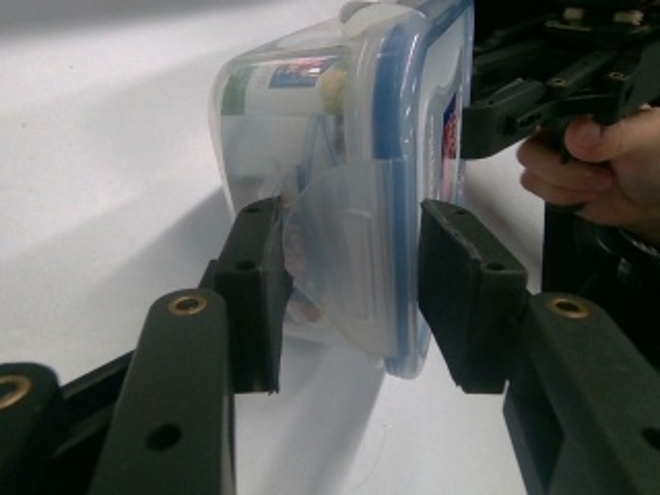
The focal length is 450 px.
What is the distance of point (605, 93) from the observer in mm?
187

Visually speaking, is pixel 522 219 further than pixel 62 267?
Yes

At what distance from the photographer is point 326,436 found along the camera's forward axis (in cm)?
13.6

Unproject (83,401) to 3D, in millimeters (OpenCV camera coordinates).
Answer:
(-37, 23, 66)

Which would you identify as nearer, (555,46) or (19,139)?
(19,139)

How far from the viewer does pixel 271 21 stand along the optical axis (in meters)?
0.257

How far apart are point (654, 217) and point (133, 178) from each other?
0.282 m

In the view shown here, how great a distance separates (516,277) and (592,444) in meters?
0.031

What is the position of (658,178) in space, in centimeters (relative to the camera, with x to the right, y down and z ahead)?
(16.8, -3.5, 23.0)

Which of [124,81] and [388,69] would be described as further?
[124,81]

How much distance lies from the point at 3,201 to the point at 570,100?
8.01 inches

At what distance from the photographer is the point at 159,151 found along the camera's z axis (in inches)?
6.05

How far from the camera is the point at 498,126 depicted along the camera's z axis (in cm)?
17.6

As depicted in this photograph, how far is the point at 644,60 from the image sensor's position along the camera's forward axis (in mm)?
190

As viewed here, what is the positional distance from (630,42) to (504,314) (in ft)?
0.620

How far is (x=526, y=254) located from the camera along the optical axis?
330mm

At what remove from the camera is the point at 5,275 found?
0.103 m

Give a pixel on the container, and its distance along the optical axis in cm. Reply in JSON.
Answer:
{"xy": [349, 155], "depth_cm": 9.9}
